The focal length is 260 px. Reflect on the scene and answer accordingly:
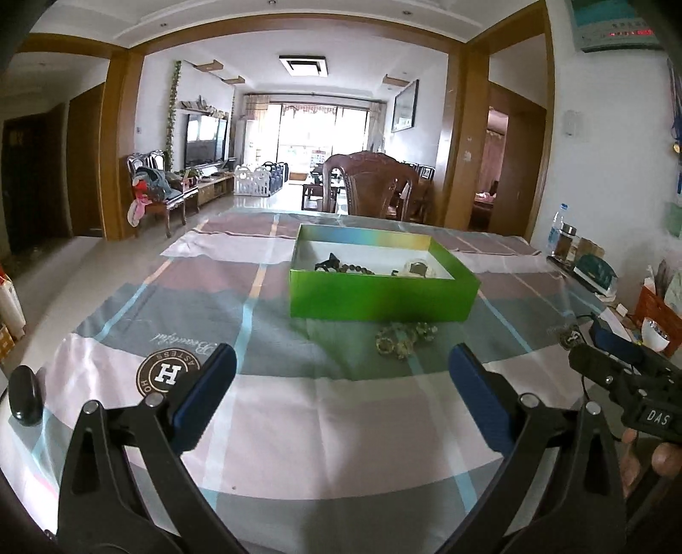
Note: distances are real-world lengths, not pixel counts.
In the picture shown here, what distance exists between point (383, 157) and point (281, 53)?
11.400 feet

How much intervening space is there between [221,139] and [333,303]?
18.718ft

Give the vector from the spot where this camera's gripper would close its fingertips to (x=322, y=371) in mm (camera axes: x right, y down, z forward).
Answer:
(-20, 76, 140)

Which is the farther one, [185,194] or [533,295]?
[185,194]

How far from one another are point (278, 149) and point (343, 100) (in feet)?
6.174

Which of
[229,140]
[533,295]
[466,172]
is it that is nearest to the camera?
[533,295]

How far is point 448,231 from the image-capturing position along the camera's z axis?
891mm

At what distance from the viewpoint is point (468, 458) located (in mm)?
176

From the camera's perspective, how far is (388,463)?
176 millimetres

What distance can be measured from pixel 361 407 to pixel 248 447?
4.56 inches

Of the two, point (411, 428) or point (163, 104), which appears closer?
point (411, 428)

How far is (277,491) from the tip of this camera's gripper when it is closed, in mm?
144

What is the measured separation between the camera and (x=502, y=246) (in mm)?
810

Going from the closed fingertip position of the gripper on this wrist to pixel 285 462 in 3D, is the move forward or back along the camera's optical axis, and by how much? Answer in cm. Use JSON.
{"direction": "forward", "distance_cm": 3.8}

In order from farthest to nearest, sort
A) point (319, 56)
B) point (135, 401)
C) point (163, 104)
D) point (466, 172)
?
point (319, 56)
point (163, 104)
point (466, 172)
point (135, 401)

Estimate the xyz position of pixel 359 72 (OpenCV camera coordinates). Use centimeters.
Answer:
(31.1, -347.9, 363.2)

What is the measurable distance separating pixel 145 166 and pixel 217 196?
6.303ft

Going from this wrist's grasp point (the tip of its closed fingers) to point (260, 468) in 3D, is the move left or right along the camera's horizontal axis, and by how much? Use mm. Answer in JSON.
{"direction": "left", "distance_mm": 65}

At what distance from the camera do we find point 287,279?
0.445 meters

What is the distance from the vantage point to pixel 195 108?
3286 millimetres

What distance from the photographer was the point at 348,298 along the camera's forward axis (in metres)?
0.343

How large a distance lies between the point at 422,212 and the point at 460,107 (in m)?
1.249

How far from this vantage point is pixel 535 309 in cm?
44.1

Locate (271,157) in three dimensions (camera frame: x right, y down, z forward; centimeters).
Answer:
(-160.9, -259.3, 547.9)

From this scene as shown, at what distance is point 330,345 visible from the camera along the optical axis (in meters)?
0.311

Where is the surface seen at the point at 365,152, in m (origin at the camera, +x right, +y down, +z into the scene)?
(0.110, -0.544, 1.125)

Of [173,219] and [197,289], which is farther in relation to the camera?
[173,219]
